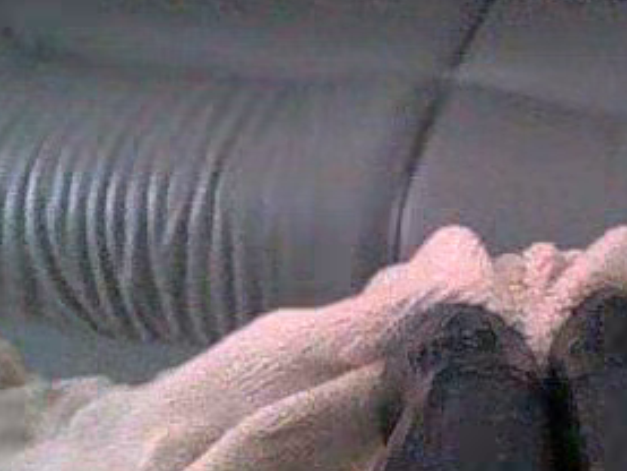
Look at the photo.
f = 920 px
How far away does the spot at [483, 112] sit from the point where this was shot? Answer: roughly 79.9 centimetres
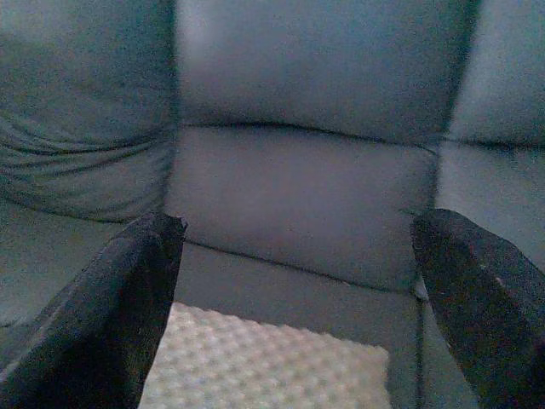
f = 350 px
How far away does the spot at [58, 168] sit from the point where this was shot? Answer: roughly 77.3 centimetres
